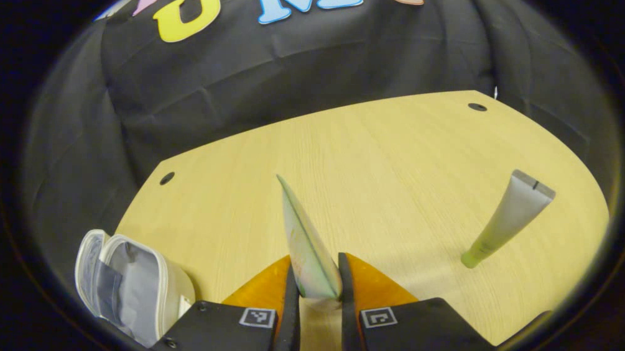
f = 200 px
depth from camera for the wide tube at 306,243
Around 105mm.
Estimate how far the black cloth wall at 296,63 lies from the wide tube at 306,243 in the physical scene.
Around 710mm, point to point.
What is the distance between the camera and the black cloth wall at 296,63?
I'd estimate 606mm.
What depth does the camera see point 469,242 at?
Somewhere near 165mm.
what is distance of point 466,201 to the camera
Point 466,201 sits about 208mm away.
What's the camera's distance to point 308,201?
The camera is 293mm from point 308,201.
Compute the norm of the vector from point 305,66 to point 234,221.
That's roughly 624mm.
